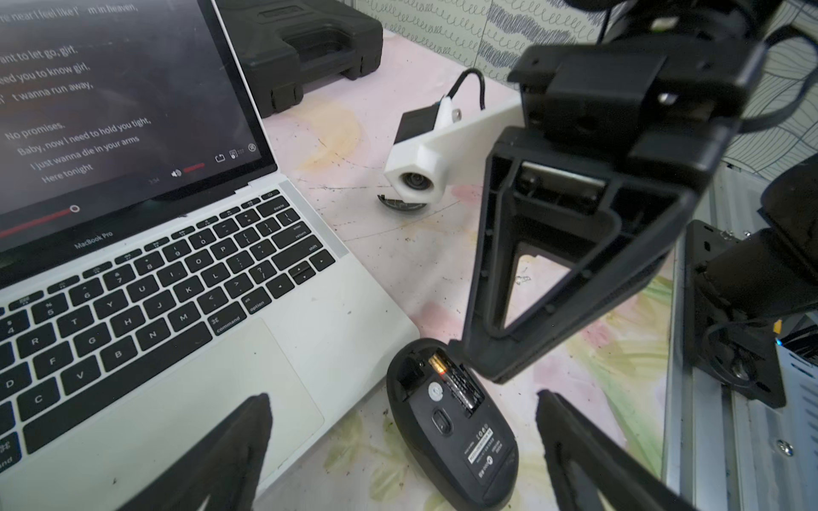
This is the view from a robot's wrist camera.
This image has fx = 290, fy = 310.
Measured at the fingertips, my distance to the black mouse at (447,420) is 3.6 in.
